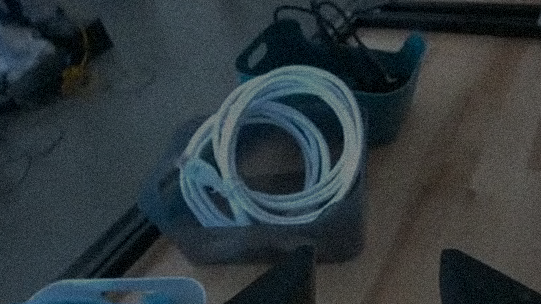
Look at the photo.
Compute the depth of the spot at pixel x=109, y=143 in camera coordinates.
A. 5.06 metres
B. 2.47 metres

B

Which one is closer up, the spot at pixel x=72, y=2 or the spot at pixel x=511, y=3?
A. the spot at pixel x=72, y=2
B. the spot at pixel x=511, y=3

B

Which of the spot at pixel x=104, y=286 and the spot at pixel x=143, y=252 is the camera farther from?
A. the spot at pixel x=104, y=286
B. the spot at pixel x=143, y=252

B

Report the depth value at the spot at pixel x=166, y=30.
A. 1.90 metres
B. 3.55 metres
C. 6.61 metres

B

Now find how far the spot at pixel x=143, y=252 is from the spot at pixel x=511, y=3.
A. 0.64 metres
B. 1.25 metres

A

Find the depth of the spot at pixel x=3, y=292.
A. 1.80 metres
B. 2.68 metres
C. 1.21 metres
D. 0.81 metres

A

